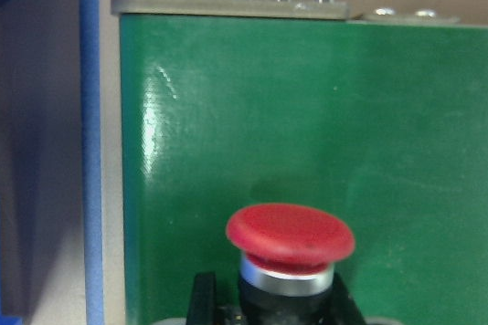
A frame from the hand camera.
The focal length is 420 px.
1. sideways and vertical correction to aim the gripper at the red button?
right by 0.2 inches, then up by 1.3 inches
